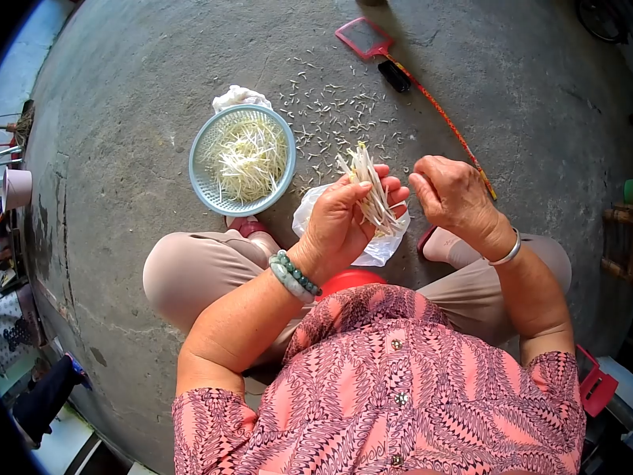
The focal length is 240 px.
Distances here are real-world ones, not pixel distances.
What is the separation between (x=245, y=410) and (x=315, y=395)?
0.077 m

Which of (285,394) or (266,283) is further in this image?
(266,283)

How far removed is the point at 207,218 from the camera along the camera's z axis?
71.6 centimetres

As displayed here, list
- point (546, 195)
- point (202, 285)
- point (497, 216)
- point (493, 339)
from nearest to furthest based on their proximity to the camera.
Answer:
point (497, 216), point (202, 285), point (493, 339), point (546, 195)

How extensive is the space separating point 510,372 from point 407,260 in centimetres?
53.3

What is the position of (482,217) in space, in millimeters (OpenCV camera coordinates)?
(177, -21, 217)

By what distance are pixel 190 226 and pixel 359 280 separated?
1.866 ft

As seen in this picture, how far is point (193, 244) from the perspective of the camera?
11.29 inches

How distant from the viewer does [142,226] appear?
0.765 meters

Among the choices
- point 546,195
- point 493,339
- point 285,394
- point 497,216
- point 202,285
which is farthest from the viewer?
point 546,195

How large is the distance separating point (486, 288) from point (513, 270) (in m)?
0.122

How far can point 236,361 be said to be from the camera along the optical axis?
24.3 cm

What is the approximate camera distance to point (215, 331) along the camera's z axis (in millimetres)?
238

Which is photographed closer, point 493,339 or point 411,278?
point 493,339

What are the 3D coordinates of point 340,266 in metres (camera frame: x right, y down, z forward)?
(0.028, 0.033, 0.275)

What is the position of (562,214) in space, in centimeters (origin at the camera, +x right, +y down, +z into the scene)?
(106.8, -9.6, 64.5)

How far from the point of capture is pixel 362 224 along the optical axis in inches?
11.33

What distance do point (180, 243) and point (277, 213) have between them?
43.4 cm

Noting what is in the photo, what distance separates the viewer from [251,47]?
24.16 inches

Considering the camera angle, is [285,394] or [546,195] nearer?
[285,394]

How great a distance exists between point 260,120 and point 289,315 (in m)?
0.528

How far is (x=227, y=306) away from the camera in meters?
0.256

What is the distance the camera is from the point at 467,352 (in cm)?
20.1
